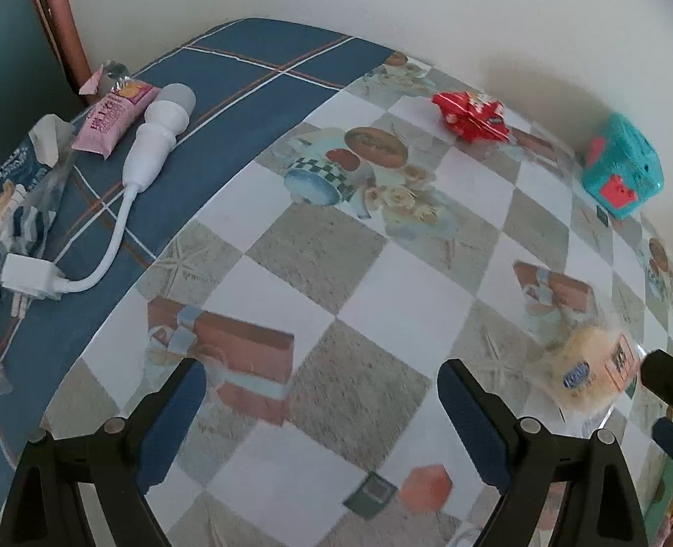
How far do you reckon the pink snack pack seen at <114, 119> is from the red snack bag seen at <470, 115>, in centimeters? A rough figure will do.

31 centimeters.

How far does the camera sit from pixel <485, 172>, in centimeters? A rough figure will do.

23 centimeters.

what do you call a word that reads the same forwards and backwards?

it's called a palindrome.

Give me the difference in range between the pink snack pack seen at <114, 119> and pixel <63, 315>, the first being farther. (in centimeters) A rough figure will do.

5 centimeters.

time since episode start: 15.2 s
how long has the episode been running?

15.2 seconds

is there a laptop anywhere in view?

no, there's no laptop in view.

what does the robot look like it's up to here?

it seems to be getting ready to pick up or sort the small packaged things, though it isn't clear which one.

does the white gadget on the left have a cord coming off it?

yes, a white one

Which is farther from the spot the photo was taken from, the red snack bag seen at <470, 115> or pixel <222, 362>?

The red snack bag seen at <470, 115>.

